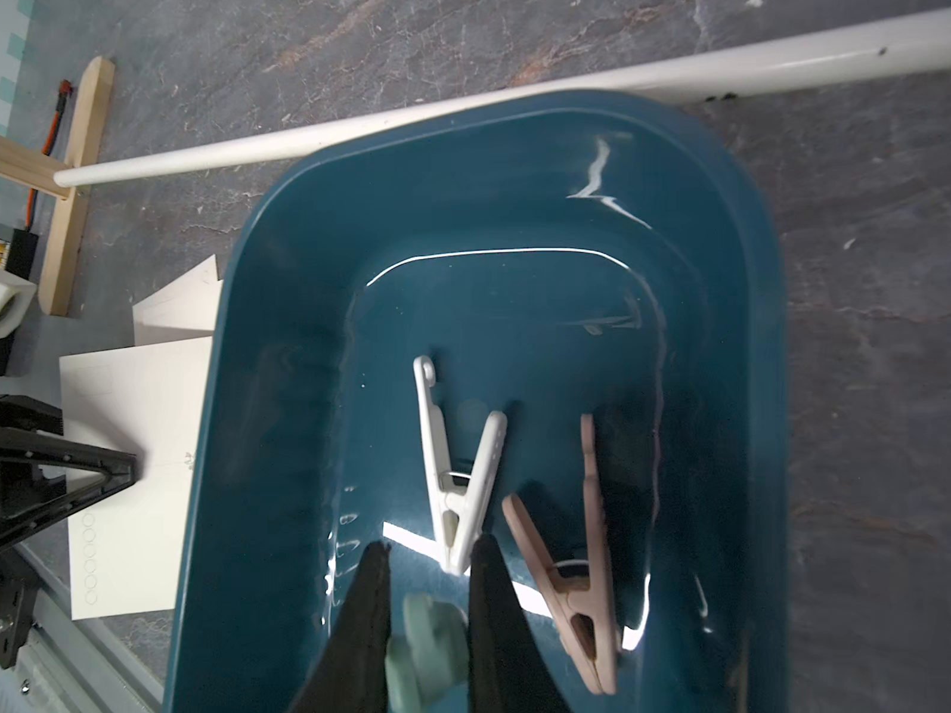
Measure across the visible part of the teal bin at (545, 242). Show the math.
Real size ≈ 16.5 cm
Opposite edges: (205, 403), (784, 403)
Size in the image = 784 - 205 = 579 px
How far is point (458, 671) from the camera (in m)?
0.07
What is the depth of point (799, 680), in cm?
11.3
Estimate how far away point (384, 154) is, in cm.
12.9
